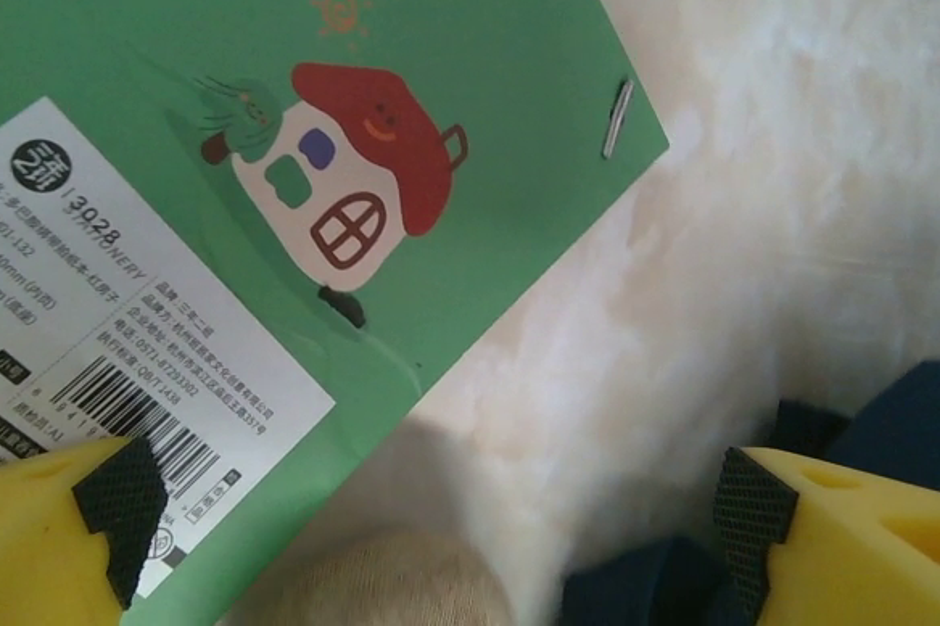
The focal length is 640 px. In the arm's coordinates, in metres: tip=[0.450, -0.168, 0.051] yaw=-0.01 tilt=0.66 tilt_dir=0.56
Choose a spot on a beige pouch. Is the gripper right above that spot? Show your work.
Beige pouch: at (395, 586)
Spot straight below the gripper: (351, 415)
Offset right in the picture ≈ 0.001 m
Offset up in the picture ≈ -0.028 m
Picture right, in the arm's axes = (cos(yaw), sin(yaw)) = (cos(-0.01), sin(-0.01)) = (1.000, -0.010)
Picture up, in the arm's axes = (-sin(yaw), cos(yaw)) = (0.010, 1.000)
Move = offset right · picture right + offset up · picture up = 0.001 · (1.000, -0.010) + (-0.028) · (0.010, 1.000) = (0.001, -0.028) m
New position = tip + move = (0.450, -0.168) + (0.001, -0.028) = (0.451, -0.196) m
Distance to move = √(0.001² + (-0.028)²) = 0.028 m
Lined up (within 0.02 m)? 0.028 ≥ 0.02, so no
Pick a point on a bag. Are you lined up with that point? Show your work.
Bag: at (894, 419)
Spot straight below the gripper: (351, 415)
Offset right in the picture ≈ 0.143 m
Offset up in the picture ≈ -0.021 m
Picture right, in the arm's axes = (cos(yaw), sin(yaw)) = (cos(-0.01), sin(-0.01)) = (1.000, -0.010)
Picture up, in the arm's axes = (-sin(yaw), cos(yaw)) = (0.010, 1.000)
Move = offset right · picture right + offset up · picture up = 0.143 · (1.000, -0.010) + (-0.021) · (0.010, 1.000) = (0.143, -0.022) m
New position = tip + move = (0.450, -0.168) + (0.143, -0.022) = (0.593, -0.190) m
Distance to move = √(0.143² + (-0.022)²) = 0.145 m
Lined up (within 0.02 m)? 0.145 ≥ 0.02, so no
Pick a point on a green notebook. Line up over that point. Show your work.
Green notebook: at (298, 95)
Spot straight below the gripper: (351, 415)
Offset right in the picture ≈ -0.009 m
Offset up in the picture ≈ 0.057 m
Picture right, in the arm's axes = (cos(yaw), sin(yaw)) = (cos(-0.01), sin(-0.01)) = (1.000, -0.010)
Picture up, in the arm's axes = (-sin(yaw), cos(yaw)) = (0.010, 1.000)
Move = offset right · picture right + offset up · picture up = -0.009 · (1.000, -0.010) + 0.057 · (0.010, 1.000) = (-0.008, 0.057) m
New position = tip + move = (0.450, -0.168) + (-0.008, 0.057) = (0.442, -0.111) m
Distance to move = √((-0.008)² + 0.057²) = 0.058 m
Lined up already (within 0.02 m)? 0.058 ≥ 0.02, so no
